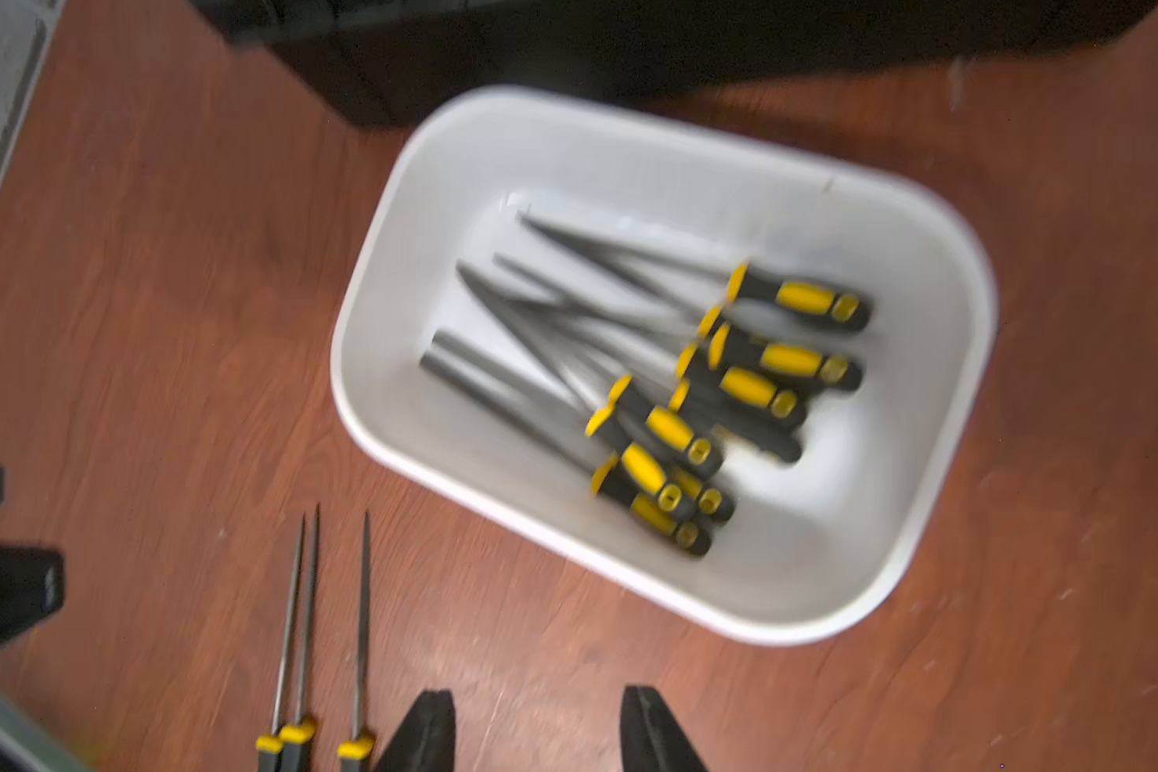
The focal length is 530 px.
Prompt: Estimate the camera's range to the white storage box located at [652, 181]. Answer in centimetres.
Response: around 23.9 centimetres

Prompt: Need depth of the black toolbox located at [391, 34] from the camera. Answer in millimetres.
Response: around 210 millimetres

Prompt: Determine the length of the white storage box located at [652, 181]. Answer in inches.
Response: around 10.1 inches

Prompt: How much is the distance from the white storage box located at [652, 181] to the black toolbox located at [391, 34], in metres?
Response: around 0.121 metres

